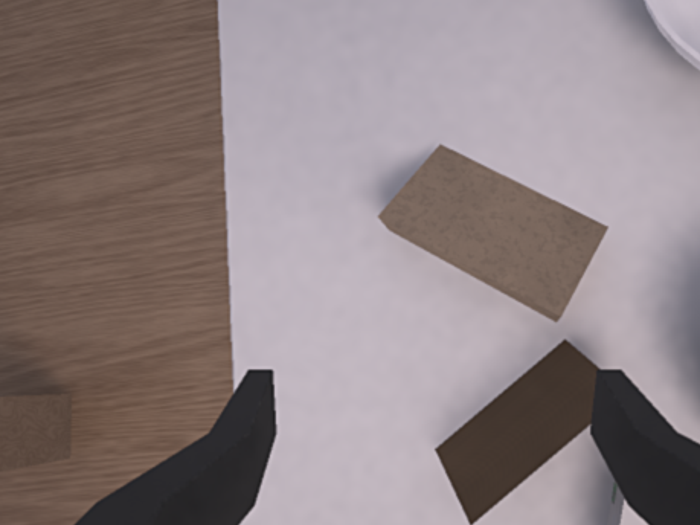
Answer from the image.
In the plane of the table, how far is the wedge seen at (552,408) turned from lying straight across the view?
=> 38 deg
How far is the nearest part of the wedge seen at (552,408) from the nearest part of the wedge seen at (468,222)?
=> 10 mm
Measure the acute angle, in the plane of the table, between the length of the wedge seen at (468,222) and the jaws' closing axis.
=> 31 deg
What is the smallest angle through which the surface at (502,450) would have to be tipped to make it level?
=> 55 deg
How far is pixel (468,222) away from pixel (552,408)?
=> 109 mm
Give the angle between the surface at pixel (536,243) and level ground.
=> 29 deg
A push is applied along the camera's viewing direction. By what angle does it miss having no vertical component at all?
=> 72 deg
